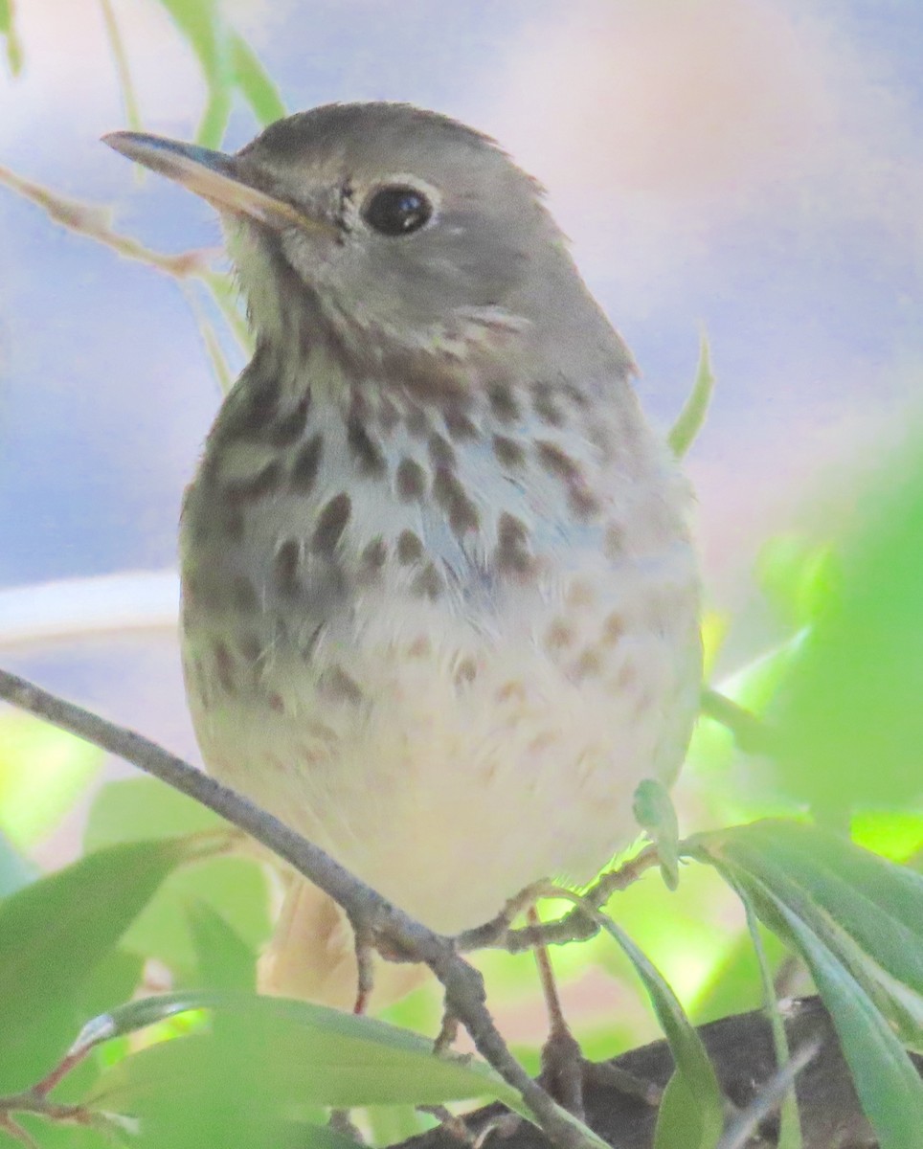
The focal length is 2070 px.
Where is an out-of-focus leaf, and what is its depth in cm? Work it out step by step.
Position in the image: (298, 1058)
Edges: (119, 1030), (519, 1096)
Apparent size = sqrt((519 - 119)^2 + (1096 - 1030)^2) = 405 px
Real size ≈ 3.7 cm
Distance from the camera = focal length * real size / apparent size = 2070 * 3.7 / 405 = 18.9 cm
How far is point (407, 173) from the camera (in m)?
0.25
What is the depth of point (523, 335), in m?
0.26
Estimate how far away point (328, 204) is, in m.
0.25
